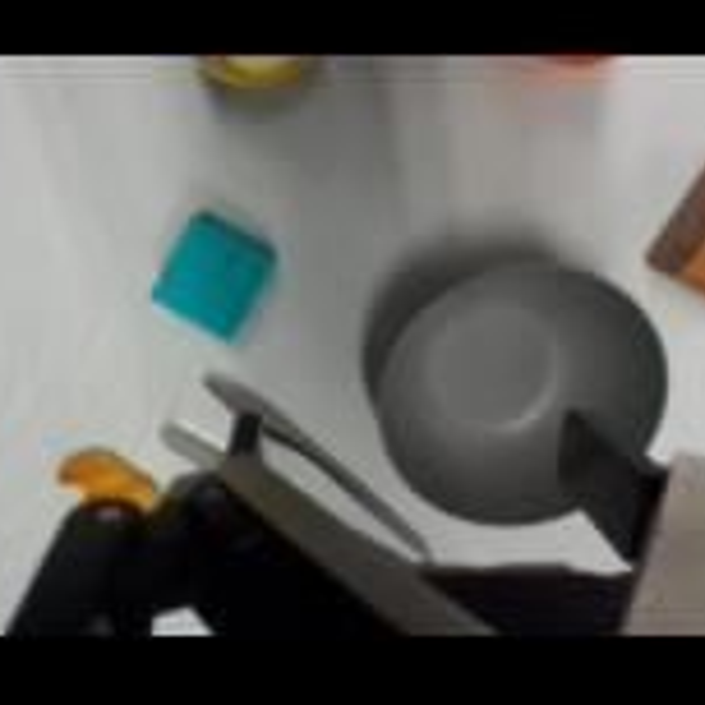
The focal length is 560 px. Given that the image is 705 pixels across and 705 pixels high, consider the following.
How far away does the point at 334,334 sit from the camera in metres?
0.393

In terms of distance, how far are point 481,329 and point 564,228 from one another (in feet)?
0.279

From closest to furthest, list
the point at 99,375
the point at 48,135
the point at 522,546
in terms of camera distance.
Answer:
the point at 48,135, the point at 99,375, the point at 522,546

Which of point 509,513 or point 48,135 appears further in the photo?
point 509,513

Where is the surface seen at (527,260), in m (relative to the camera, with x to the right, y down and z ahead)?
(0.117, -0.062, 0.389)

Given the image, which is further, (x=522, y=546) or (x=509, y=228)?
(x=522, y=546)

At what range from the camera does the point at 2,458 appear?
15.72 inches

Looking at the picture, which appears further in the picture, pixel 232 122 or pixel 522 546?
pixel 522 546

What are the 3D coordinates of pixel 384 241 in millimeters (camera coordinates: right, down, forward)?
(21, -74, 377)

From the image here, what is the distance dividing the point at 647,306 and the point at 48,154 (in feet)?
1.355

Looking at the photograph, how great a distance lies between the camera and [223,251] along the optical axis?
320 mm

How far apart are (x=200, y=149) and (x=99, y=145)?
0.211 ft

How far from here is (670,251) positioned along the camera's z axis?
0.376 meters

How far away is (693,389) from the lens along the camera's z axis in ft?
1.406

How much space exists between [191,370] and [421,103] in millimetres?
235

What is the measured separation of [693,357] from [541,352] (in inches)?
4.38

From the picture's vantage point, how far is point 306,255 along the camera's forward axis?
37.5cm

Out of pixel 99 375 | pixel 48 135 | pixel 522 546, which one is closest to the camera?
pixel 48 135

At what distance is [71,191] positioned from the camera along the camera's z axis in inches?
13.69

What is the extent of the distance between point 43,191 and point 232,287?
0.147m

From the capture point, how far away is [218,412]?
1.323ft

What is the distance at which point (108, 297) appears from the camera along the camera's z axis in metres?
0.370

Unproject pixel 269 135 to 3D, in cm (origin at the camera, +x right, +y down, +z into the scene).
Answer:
(-5.3, -13.8, 35.0)
